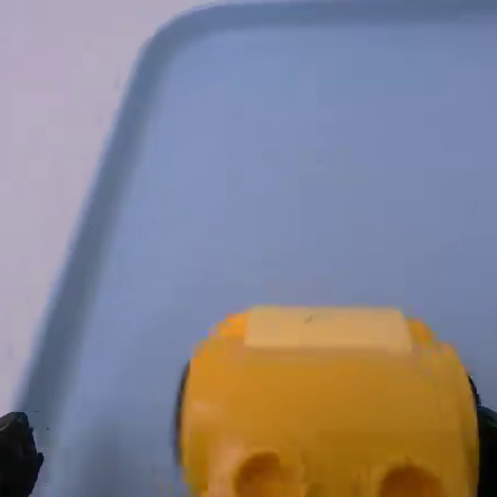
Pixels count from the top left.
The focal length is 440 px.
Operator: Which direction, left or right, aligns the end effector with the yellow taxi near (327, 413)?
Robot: Right
